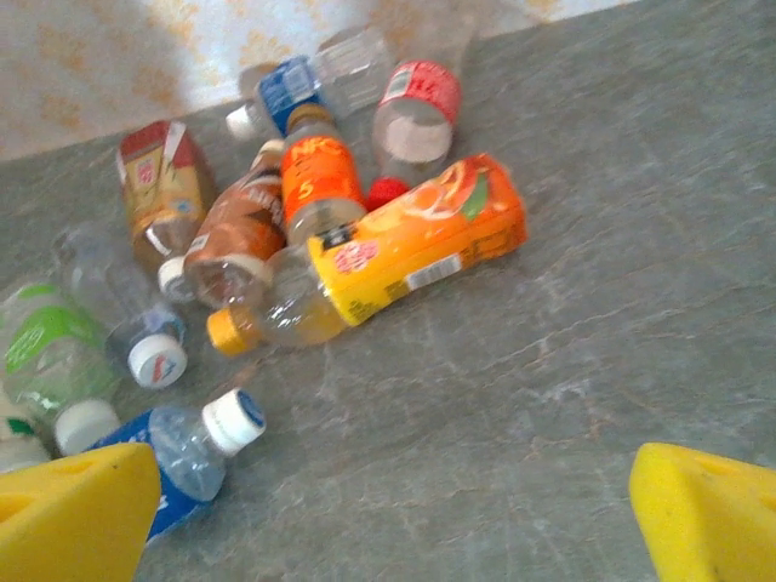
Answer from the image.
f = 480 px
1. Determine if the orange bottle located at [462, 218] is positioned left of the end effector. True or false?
false
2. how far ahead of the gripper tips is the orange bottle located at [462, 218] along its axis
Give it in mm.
191 millimetres
